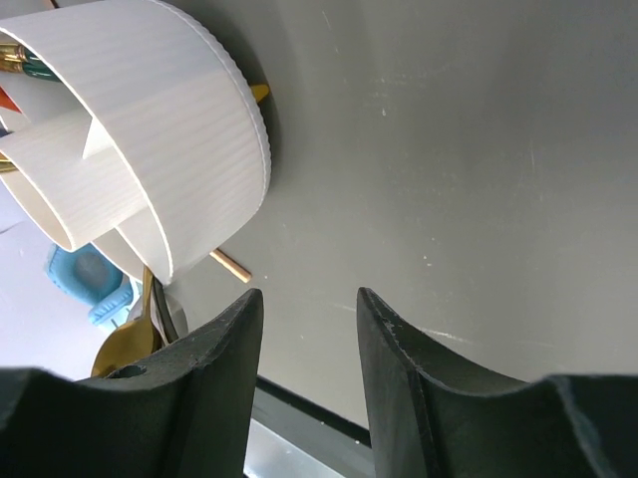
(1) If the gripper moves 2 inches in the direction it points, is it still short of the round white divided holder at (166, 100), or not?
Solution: yes
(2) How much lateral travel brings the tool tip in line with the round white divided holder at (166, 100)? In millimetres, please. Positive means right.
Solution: -62
